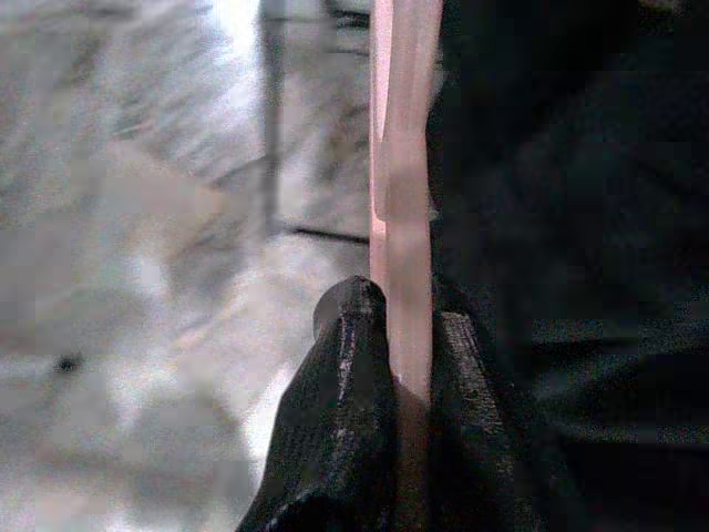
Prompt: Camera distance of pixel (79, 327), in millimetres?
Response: 797 millimetres or so.

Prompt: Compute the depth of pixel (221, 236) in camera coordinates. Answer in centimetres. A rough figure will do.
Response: About 90 centimetres.

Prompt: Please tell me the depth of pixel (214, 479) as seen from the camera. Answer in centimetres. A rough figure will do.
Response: Close to 68 centimetres.

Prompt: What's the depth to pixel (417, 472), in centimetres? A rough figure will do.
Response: 6 centimetres, roughly.

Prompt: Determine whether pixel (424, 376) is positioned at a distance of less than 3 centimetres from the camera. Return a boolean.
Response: False

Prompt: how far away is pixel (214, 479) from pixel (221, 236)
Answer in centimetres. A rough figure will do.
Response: About 44 centimetres apart.

